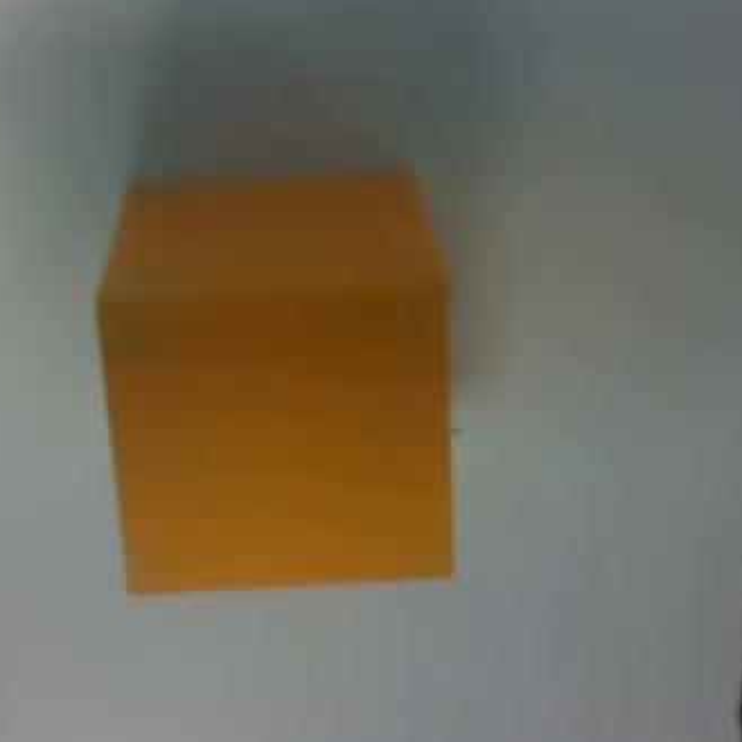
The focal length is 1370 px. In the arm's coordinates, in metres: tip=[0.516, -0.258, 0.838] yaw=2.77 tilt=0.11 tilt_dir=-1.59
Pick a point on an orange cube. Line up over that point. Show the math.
Orange cube: at (269, 312)
Where the gripper would land: (281, 420)
Gap right in the picture ~ -0.002 m
Gap up in the picture ~ 0.013 m
Picture right, in the arm's axes = (cos(yaw), sin(yaw)) = (cos(2.77), sin(2.77)) = (-0.932, 0.363)
Picture up, in the arm's axes = (-sin(yaw), cos(yaw)) = (-0.363, -0.932)
Move = gap right * picture right + gap up * picture up = -0.002 * (-0.932, 0.363) + 0.013 * (-0.363, -0.932) = (-0.003, -0.013) m
New position = tip + move = (0.516, -0.258) + (-0.003, -0.013) = (0.513, -0.271) m
Length of the move = sqrt((-0.003)**2 + (-0.013)**2) = 0.013 m
Lined up before moving (within 0.02 m)? 0.013 < 0.02, so yes
